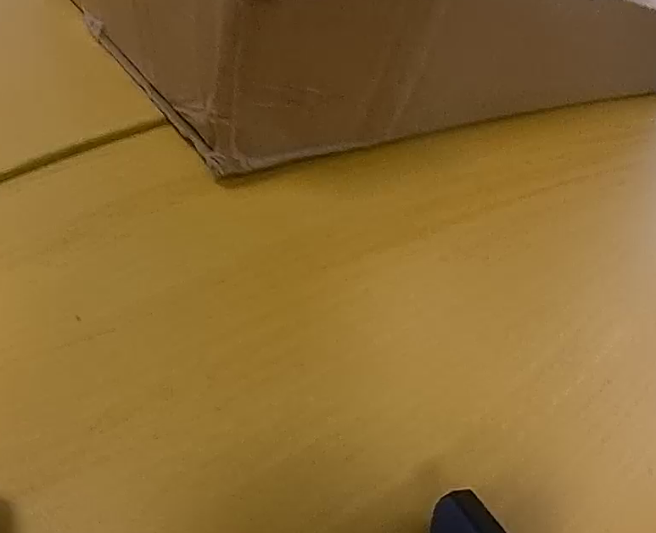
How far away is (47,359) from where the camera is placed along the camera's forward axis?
124 millimetres

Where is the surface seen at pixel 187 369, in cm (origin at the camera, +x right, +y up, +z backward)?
(-3.7, -2.7, -13.3)

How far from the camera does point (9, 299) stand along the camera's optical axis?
0.132 m

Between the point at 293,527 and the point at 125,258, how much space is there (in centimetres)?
9.3

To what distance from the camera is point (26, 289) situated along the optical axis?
13.6 centimetres

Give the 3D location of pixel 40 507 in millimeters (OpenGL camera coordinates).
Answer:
(-67, -57, -100)

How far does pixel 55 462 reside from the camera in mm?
108

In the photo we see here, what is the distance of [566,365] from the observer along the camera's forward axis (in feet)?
0.539

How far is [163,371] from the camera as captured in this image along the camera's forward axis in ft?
0.429

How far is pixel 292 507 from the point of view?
116mm

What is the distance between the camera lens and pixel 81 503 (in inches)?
4.08

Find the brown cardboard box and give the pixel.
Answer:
(374, 64)
